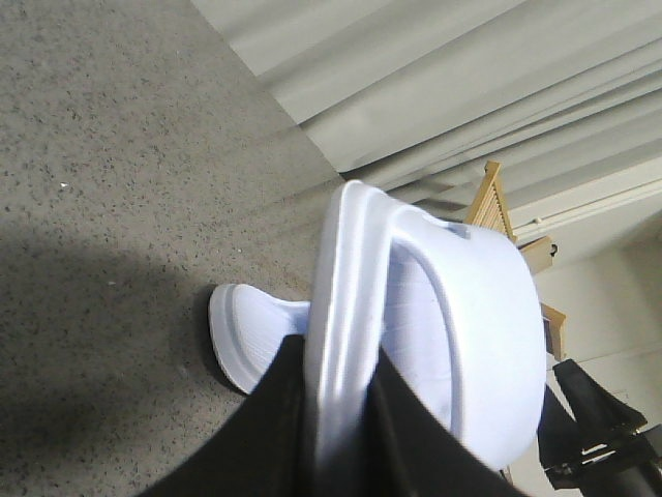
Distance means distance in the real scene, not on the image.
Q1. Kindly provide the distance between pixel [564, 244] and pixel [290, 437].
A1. 167.0 cm.

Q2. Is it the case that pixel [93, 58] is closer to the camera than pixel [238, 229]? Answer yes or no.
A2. Yes.

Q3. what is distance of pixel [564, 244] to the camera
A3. 158.2 cm.

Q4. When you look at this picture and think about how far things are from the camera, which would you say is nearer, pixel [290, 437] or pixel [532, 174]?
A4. Pixel [290, 437].

